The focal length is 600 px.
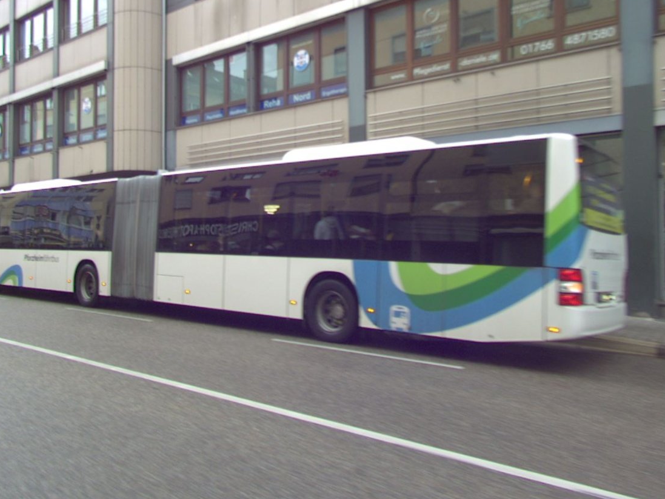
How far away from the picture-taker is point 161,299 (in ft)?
37.1

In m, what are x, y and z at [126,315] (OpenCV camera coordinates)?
(-4.12, 1.29, 11.83)

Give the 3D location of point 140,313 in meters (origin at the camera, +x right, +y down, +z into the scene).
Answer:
(-4.03, 1.30, 12.43)

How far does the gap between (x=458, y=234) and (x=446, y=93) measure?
6181mm

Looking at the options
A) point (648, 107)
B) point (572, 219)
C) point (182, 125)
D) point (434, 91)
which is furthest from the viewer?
point (182, 125)

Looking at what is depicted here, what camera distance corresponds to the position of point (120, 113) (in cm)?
1883

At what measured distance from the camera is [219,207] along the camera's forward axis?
13880 millimetres

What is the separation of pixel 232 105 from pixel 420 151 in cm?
1061

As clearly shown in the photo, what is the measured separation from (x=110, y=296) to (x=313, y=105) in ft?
22.8

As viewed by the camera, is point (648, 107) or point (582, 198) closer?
point (582, 198)

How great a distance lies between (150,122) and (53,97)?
5136 mm

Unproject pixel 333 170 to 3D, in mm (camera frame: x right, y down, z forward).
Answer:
(0, -1179, 9263)

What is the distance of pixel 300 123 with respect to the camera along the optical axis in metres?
15.7

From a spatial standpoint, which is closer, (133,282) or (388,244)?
(388,244)

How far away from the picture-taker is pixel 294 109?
625 inches

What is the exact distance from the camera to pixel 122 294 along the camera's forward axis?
12.2 m

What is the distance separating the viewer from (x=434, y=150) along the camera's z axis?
8.09 metres

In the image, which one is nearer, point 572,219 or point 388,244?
point 572,219

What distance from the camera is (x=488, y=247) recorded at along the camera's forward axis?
7.59 meters

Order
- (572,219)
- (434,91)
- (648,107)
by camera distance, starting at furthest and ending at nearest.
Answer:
(434,91), (648,107), (572,219)

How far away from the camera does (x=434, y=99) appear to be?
13.5 meters

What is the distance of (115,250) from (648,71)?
34.7 feet

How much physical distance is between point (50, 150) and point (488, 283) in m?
19.7
